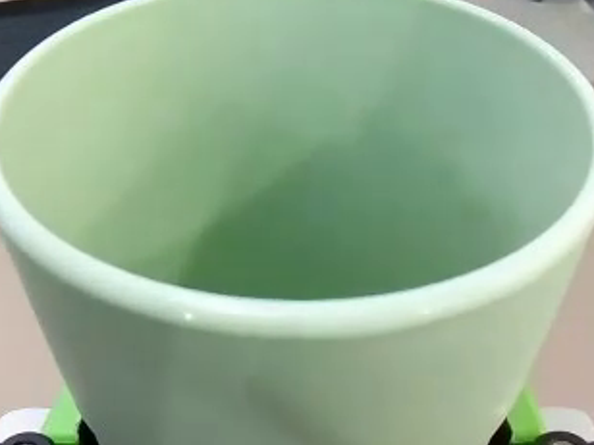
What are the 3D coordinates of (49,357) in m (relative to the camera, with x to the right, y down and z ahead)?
(-0.113, 0.064, 0.305)

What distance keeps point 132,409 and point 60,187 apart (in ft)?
0.137

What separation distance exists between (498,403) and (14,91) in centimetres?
7.8

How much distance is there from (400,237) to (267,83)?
0.130 feet

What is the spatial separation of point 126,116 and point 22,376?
224mm

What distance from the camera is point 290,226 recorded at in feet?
0.469

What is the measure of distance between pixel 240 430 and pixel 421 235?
2.72 inches

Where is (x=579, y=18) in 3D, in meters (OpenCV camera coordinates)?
(1.153, -0.805, 2.592)

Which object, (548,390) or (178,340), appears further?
(548,390)

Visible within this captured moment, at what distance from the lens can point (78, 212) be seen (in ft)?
0.365

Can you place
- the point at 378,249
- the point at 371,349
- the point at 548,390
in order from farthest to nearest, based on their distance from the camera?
the point at 548,390, the point at 378,249, the point at 371,349

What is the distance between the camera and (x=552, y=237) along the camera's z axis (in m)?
0.070

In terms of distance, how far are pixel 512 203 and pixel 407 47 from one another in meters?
0.032

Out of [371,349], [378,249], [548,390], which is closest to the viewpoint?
[371,349]

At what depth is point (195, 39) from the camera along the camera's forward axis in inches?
4.63

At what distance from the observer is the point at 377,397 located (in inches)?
2.74

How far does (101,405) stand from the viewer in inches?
3.28

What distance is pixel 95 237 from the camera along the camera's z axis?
117mm

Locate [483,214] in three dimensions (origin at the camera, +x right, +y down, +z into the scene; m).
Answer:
(0.032, -0.001, 0.118)

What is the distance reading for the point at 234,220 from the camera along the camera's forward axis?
0.460 feet

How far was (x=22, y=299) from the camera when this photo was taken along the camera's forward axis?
33.6 cm

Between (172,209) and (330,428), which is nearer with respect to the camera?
(330,428)

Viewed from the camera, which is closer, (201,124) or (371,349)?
(371,349)
